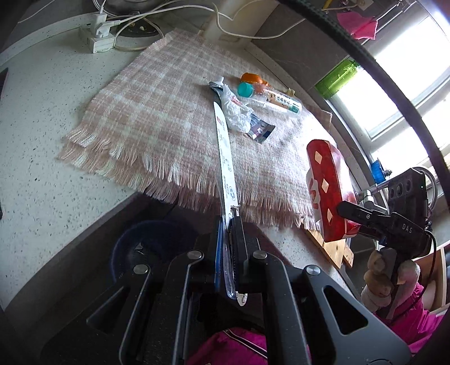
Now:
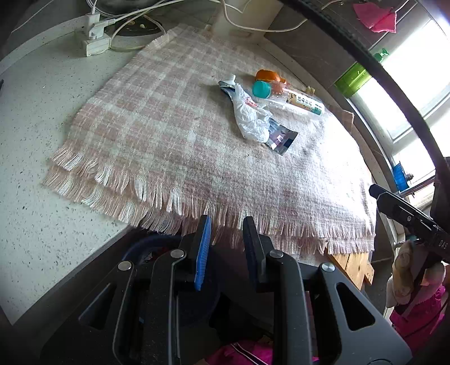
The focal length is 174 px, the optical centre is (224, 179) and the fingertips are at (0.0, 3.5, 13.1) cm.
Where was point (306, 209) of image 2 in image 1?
[282, 187]
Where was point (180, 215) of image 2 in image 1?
[178, 185]
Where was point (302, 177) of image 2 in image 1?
[278, 162]
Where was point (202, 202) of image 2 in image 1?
[195, 176]
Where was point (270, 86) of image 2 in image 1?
[253, 87]
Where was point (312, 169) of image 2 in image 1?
[288, 157]
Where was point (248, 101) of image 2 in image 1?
[233, 99]
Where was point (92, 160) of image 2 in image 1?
[106, 139]
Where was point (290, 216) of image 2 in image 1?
[268, 192]
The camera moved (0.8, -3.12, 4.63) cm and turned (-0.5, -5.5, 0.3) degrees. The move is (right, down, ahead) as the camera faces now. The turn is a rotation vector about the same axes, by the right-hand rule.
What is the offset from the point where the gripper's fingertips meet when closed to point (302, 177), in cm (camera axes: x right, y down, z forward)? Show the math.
Same point in image 1: (278, 162)
Lens distortion: small
With the camera's turn undone = (278, 162) rotated by (0.5, 5.5, -0.3) degrees = (297, 159)
Shift in y = 159 − 177 = -18 px
Pixels from centre = 159 − 179 = -20 px
Depth = (focal length × move down − pixels from centre × move ahead) / shift = (174 × (-3.12) − (-20) × 4.63) / (-18) = (-542.88 − (-92.6)) / (-18) = -450.28 / (-18) = 25.0 cm
Right of the camera ≈ 12.0 cm
Down from the camera ≈ -0.4 cm
From the fingertips = (right, down, depth) − fingertips = (12.0, -0.4, 25.0) − (0.0, 3.5, 13.1) = (12.0, -3.9, 11.9) cm
If I closed now, would that point be between the fingertips? no
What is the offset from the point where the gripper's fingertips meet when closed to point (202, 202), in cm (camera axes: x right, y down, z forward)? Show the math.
Same point in image 1: (195, 176)
Lens distortion: small
With the camera's turn undone = (195, 176) rotated by (0.5, 5.5, -0.3) degrees = (212, 175)
Shift in y = 175 − 202 = -27 px
Pixels from centre = 175 − 179 = -4 px
Depth = (focal length × move down − pixels from centre × move ahead) / shift = (174 × (-3.12) − (-4) × 4.63) / (-27) = (-542.88 − (-18.52)) / (-27) = -524.36 / (-27) = 19.4 cm
Right of the camera = (x − centre x) × depth / focal length = (202 − 224) × 19.4 / 174 = -2.5 cm
Down from the camera = (y − centre y) × depth / focal length = (202 − 179) × 19.4 / 174 = 2.6 cm
From the fingertips = (right, down, depth) − fingertips = (-2.5, 2.6, 19.4) − (0.0, 3.5, 13.1) = (-2.5, -0.9, 6.3) cm
If I closed now, would that point be between the fingertips? no
